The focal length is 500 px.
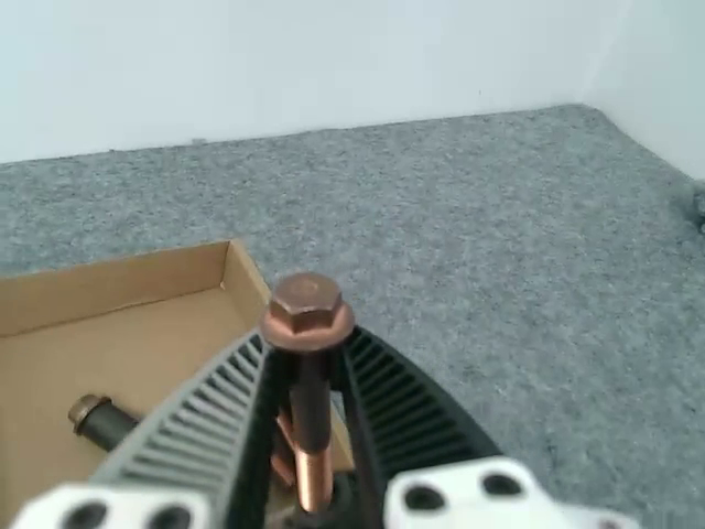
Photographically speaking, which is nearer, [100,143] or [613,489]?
[613,489]

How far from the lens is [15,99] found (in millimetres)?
325

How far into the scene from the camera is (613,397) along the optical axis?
308 mm

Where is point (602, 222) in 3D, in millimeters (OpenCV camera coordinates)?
(224, -39, 446)

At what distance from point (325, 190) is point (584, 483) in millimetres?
266

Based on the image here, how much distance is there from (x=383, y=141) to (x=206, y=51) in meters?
0.178

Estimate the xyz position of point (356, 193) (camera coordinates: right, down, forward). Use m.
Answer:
(0.004, -0.059, 0.407)

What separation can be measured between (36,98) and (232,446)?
34.1 cm

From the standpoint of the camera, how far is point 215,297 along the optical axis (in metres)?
0.298

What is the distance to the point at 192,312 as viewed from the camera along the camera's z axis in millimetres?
287

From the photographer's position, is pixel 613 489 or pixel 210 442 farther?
pixel 613 489

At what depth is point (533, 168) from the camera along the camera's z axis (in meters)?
0.492

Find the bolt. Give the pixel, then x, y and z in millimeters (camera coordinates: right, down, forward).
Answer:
(306, 320), at (-9, 11, 102)

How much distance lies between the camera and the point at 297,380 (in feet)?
0.369

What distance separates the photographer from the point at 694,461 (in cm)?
28.9

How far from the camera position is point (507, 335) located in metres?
0.326

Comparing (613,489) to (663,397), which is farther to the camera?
(663,397)

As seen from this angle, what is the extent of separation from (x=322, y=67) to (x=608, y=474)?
1.189ft
